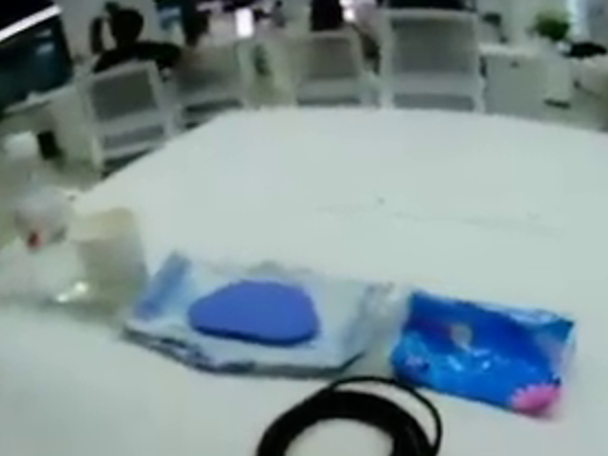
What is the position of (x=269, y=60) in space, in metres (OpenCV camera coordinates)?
(-0.214, -1.399, 3.726)

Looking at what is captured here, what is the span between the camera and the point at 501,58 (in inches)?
104.09

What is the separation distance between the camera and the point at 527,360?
0.295 m

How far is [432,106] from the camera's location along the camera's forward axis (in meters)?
2.034

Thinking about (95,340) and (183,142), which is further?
(183,142)

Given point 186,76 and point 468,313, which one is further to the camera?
point 186,76

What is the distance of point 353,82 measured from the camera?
264.4cm

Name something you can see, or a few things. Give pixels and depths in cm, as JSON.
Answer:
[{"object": "blue packet", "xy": [485, 355], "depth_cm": 30.6}]

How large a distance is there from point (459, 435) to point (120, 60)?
2.703 metres

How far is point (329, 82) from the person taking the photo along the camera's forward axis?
8.795ft

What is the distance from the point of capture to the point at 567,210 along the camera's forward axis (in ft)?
1.786

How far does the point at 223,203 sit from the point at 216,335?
11.68 inches

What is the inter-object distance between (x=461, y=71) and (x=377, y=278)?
1.828 meters

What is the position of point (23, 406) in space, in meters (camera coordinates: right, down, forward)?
(-0.212, 0.132, 0.290)

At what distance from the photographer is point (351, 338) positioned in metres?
0.318

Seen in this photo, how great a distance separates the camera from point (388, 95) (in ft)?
6.726

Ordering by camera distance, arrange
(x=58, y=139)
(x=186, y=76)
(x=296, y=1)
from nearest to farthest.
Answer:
(x=186, y=76), (x=296, y=1), (x=58, y=139)

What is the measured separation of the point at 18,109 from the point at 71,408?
14.525 feet
